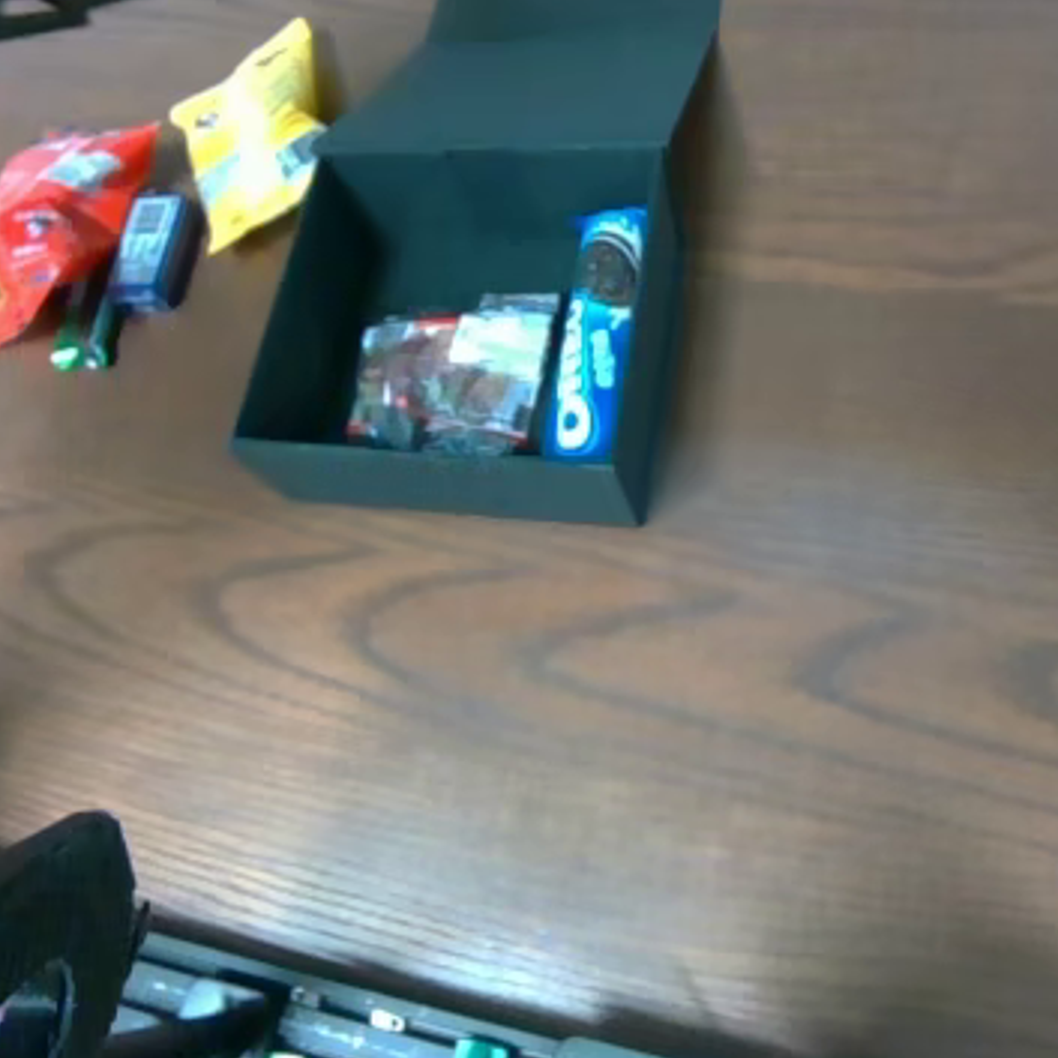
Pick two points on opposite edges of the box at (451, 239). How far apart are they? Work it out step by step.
Actual size ≈ 21.1 cm
Opposite edges: (301, 221), (681, 268)
Size in the image = sqrt((681 - 301)^2 + (268 - 221)^2) = 383 px
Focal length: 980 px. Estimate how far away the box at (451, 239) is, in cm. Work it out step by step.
Distance from the camera = focal length * actual size / size in the image = 980 * 21.1 / 383 = 54.0 cm
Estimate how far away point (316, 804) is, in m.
0.49
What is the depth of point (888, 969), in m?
0.41
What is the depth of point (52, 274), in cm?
57.9
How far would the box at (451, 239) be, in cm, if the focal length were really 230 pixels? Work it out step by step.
Distance from the camera = focal length * actual size / size in the image = 230 * 21.1 / 383 = 12.7 cm
